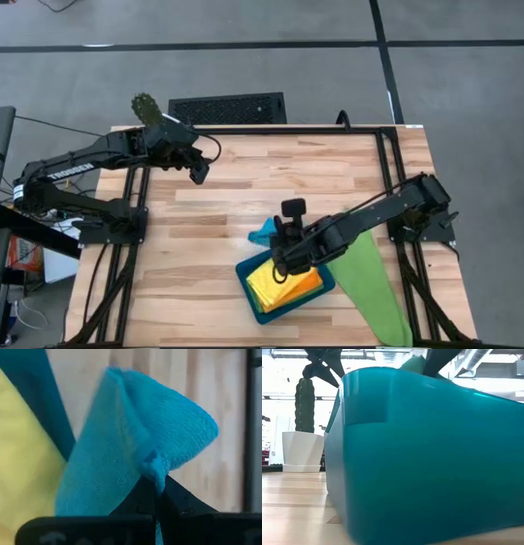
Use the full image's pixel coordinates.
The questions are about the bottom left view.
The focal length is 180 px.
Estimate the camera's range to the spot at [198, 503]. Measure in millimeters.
Around 66 mm
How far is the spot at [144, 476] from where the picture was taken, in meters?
Around 0.10 m
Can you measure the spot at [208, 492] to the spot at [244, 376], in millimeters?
Around 344 mm
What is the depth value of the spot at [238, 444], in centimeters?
Around 46 cm
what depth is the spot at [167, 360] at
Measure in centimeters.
Around 35 cm
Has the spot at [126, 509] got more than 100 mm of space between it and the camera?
No
